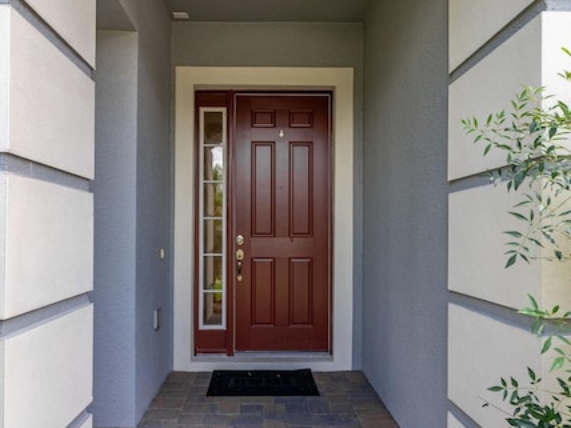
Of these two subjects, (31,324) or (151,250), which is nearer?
(31,324)

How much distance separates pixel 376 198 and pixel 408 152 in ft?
2.41

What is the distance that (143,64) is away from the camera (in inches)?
110

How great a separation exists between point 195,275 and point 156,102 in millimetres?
1429

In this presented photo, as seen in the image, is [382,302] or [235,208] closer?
[382,302]

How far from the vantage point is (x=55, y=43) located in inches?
59.6

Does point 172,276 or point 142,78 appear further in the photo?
point 172,276

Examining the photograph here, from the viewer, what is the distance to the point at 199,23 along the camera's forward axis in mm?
3655

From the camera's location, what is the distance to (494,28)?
1.56 m

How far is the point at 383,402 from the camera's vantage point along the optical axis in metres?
2.91

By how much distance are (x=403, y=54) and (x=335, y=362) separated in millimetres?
2352

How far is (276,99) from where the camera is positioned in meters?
3.81

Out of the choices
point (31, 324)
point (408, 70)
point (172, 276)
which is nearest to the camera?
point (31, 324)

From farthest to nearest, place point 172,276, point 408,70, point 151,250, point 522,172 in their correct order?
point 172,276 > point 151,250 > point 408,70 > point 522,172

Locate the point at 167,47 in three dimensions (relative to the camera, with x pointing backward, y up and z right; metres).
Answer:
(-3.49, 1.30, -0.93)

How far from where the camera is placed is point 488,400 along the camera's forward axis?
1.50 meters

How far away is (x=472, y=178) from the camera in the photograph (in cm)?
169

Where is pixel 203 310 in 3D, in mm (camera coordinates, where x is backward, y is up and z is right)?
(-3709, -820, -700)

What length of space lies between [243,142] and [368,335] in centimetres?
187

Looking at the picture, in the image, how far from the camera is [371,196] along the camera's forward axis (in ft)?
11.0

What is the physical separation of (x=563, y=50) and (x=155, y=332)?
2781mm

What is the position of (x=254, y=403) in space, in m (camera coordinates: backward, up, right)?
(-2.89, -1.26, -0.21)

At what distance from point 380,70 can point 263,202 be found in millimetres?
1385
